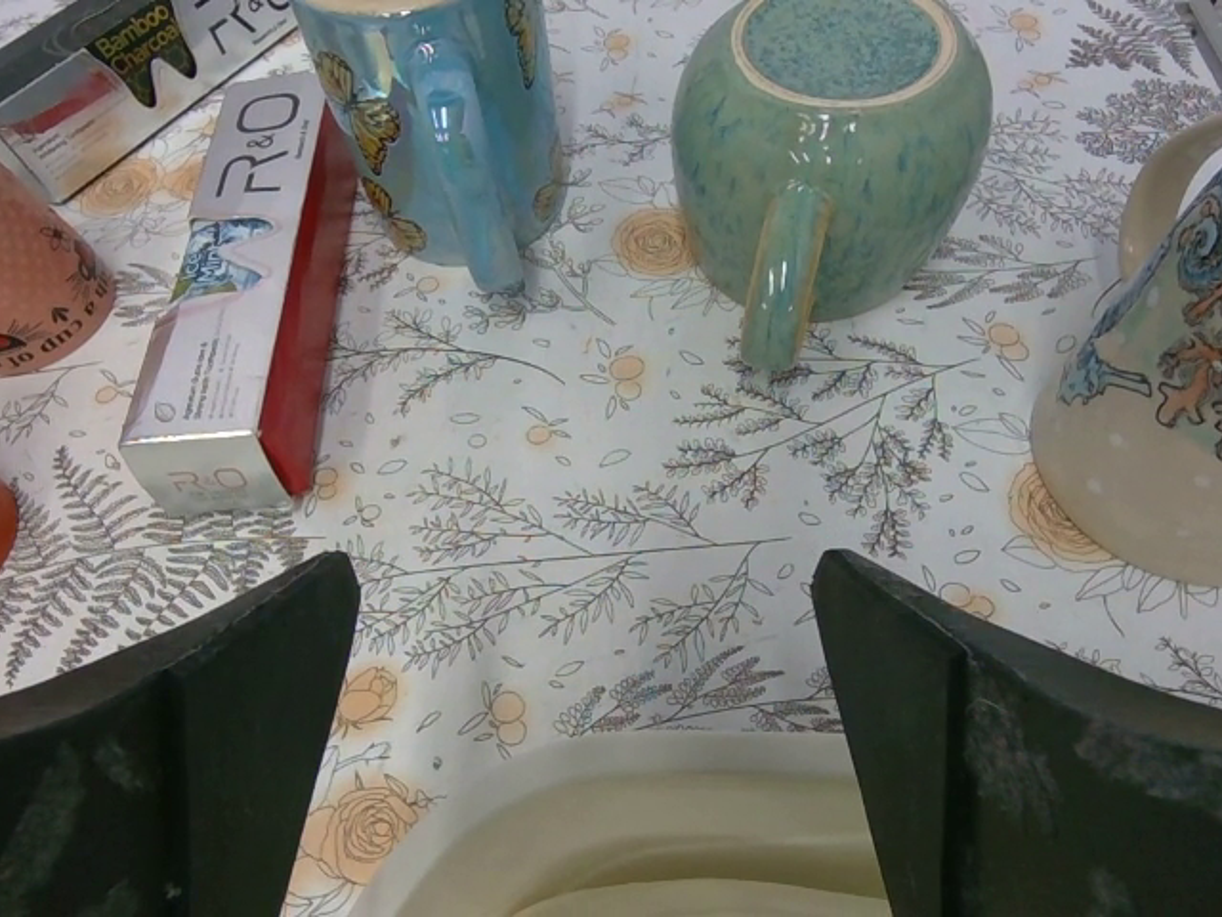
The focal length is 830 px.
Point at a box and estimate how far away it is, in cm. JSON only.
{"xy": [218, 440], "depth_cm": 25.9}
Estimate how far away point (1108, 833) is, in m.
0.065
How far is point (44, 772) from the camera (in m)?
0.066
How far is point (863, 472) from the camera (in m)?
0.279
